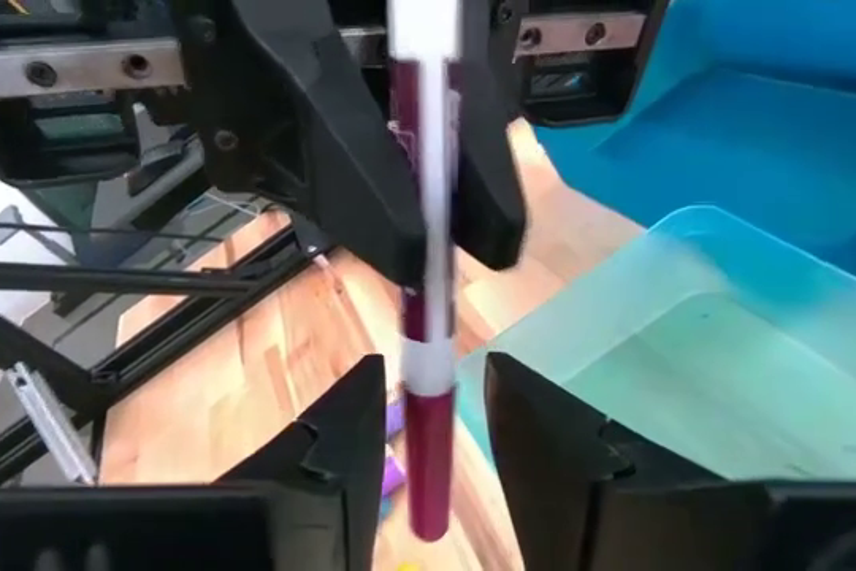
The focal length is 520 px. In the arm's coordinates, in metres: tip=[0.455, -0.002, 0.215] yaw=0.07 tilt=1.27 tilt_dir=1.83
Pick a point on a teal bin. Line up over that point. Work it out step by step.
Teal bin: at (715, 338)
Spot straight below the gripper: (441, 373)
Gap right in the picture ≈ 0.085 m
Gap up in the picture ≈ 0.138 m
Picture right, in the arm's axes = (cos(yaw), sin(yaw)) = (cos(0.07), sin(0.07)) = (0.998, 0.070)
Picture up, in the arm's axes = (-sin(yaw), cos(yaw)) = (-0.070, 0.998)
Move = gap right × picture right + gap up × picture up = 0.085 × (0.998, 0.070) + 0.138 × (-0.070, 0.998) = (0.075, 0.144) m
Target = tip + move = (0.455, -0.002) + (0.075, 0.144) = (0.530, 0.142) m
Distance to move = √(0.075² + 0.144²) = 0.162 m
Lined up to begin with (within 0.02 m)? 0.162 ≥ 0.02, so no
